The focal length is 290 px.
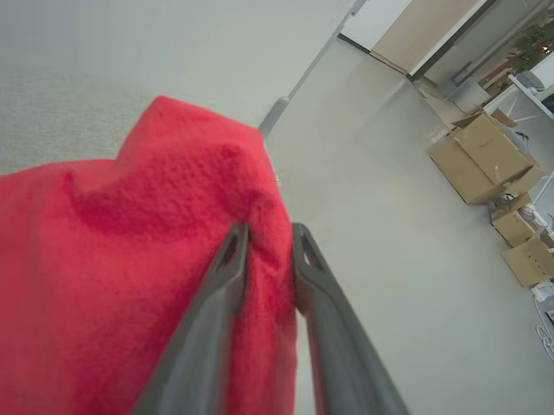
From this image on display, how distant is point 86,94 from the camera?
0.29m

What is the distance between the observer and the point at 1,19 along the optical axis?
384mm

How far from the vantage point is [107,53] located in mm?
507

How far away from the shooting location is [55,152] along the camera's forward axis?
22.9 cm

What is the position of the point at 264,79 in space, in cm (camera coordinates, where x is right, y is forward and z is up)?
(-3.3, 73.7, 33.5)

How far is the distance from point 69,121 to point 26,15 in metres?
0.33

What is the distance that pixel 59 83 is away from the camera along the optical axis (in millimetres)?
279

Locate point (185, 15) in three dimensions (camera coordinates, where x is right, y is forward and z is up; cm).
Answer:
(-17.3, 51.9, 36.4)

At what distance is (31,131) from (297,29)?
0.61 m

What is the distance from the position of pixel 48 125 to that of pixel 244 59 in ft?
1.69

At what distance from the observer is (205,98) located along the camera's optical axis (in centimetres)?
69.7

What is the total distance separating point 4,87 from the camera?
234mm

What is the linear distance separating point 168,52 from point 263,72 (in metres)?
0.24

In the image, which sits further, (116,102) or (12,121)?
(116,102)

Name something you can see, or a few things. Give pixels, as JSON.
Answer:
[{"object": "red garment", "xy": [62, 277]}]

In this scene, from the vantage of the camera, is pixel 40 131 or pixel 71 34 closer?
pixel 40 131

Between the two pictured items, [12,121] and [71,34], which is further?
[71,34]

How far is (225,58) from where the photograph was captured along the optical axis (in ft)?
2.07
